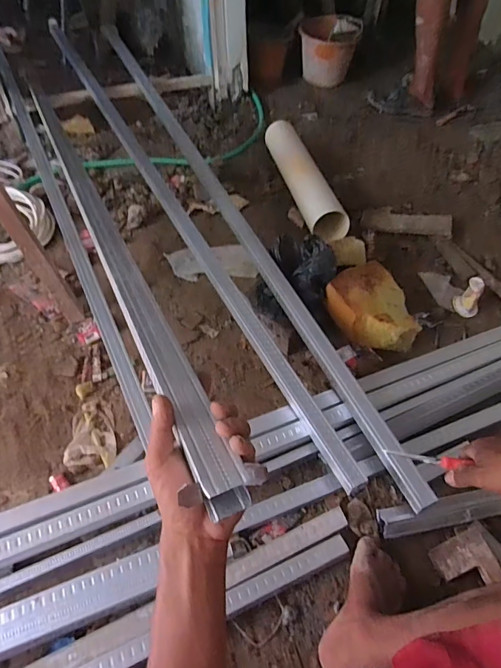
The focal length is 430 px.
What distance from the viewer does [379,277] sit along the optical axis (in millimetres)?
1098

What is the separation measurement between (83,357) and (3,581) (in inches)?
20.54

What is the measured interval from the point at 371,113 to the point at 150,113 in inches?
35.40

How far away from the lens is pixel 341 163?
1645mm

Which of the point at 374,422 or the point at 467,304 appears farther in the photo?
the point at 467,304

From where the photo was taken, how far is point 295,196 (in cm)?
143.2

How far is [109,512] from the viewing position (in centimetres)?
73.1

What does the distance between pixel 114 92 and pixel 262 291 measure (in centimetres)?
127.4

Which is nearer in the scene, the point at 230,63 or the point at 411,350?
the point at 411,350

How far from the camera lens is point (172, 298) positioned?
1.22m

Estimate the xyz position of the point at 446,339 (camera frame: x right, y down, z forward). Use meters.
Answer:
(0.496, 0.017, 1.056)

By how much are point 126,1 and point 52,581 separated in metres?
2.52

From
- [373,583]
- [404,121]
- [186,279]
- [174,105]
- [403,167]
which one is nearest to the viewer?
[373,583]

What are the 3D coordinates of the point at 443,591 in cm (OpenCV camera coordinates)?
(32.1, 42.7, 65.7)

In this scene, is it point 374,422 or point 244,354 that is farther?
point 244,354

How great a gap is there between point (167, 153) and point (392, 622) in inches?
69.32

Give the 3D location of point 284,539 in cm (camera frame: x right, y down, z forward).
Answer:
(6.1, 35.7, 71.2)

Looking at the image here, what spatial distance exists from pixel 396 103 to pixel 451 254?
931 mm

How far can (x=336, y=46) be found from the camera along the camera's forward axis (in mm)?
1904

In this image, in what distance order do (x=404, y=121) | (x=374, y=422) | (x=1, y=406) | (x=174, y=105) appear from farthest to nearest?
1. (x=174, y=105)
2. (x=404, y=121)
3. (x=1, y=406)
4. (x=374, y=422)

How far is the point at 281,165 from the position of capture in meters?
1.52

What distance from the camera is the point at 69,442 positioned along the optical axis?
3.013 ft

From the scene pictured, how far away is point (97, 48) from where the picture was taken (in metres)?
2.41
